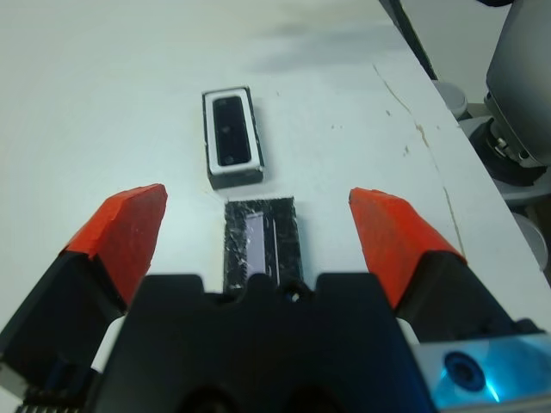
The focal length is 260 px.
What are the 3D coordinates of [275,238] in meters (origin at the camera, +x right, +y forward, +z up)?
(0.012, 0.190, -0.016)

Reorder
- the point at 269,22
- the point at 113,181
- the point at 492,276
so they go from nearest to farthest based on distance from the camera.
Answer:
the point at 492,276, the point at 113,181, the point at 269,22

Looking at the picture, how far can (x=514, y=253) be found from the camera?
0.20m

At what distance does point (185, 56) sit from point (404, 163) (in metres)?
0.32

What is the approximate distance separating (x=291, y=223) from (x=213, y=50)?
30.5 cm

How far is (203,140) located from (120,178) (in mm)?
95

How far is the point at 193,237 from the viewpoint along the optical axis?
23.6cm

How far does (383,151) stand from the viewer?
0.26 m

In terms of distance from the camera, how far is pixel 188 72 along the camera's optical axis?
1.129 feet

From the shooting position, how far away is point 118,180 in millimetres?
270

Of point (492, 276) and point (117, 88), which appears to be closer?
point (492, 276)

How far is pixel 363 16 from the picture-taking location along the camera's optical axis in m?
0.36

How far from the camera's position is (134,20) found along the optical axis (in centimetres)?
42.4

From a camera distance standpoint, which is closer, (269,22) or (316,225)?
(316,225)

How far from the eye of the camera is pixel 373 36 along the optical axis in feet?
1.12

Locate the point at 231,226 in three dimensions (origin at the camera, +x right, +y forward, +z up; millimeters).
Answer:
(-21, 199, -8)

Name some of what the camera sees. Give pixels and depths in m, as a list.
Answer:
- lid [257,244]: 0.189 m
- box [232,175]: 0.238 m

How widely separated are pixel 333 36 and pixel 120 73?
295 millimetres
